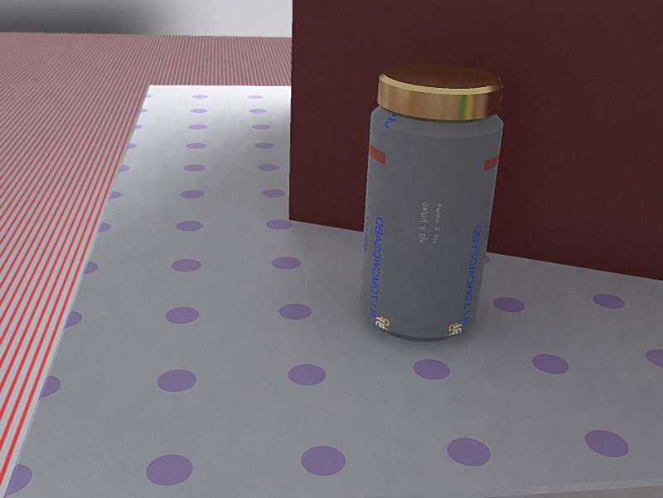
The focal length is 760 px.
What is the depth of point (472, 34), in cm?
43.0
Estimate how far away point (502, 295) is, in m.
0.427
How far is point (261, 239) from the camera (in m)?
0.483
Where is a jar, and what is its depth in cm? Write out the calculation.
Pixel: (429, 198)
Edges: (423, 341), (440, 64)
Span in the image = sqrt((440 - 423)^2 + (341 - 64)^2) = 278 px
Actual span: about 13.2 cm
Depth = focal length * actual span / span in the image = 760 * 13.2 / 278 = 36.1 cm
